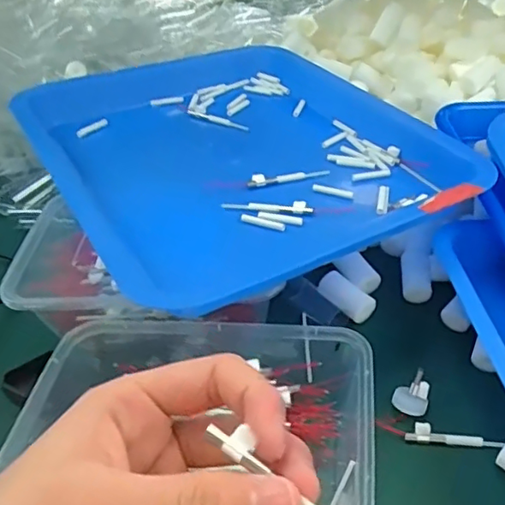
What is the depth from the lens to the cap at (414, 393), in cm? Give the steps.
Edge pixels: (419, 368), (419, 417)
Real size parallel to the image plane ≈ 2.9 cm
Apparent size = 417 - 368 = 49 px
Focal length ≈ 570 px
Distance = focal length × real size / apparent size = 570 × 2.9 / 49 = 33.7 cm
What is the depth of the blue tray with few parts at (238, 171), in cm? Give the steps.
Edge pixels: (121, 292), (463, 143)
Real size parallel to the image plane ≈ 29.9 cm
Apparent size = √((463 - 121)² + (292 - 143)²) = 373 px
Distance = focal length × real size / apparent size = 570 × 29.9 / 373 = 45.7 cm
